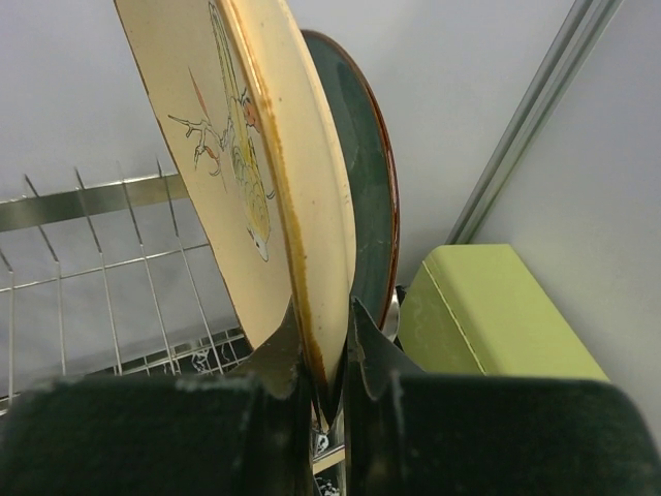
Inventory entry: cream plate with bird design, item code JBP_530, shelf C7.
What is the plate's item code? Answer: The plate's item code is JBP_530.
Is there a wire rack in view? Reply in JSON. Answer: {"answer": "yes"}
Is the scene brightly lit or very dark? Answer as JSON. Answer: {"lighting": "brightly lit"}
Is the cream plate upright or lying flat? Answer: Upright, tilted slightly
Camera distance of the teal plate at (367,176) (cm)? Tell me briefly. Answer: Depth: 17.9 cm.
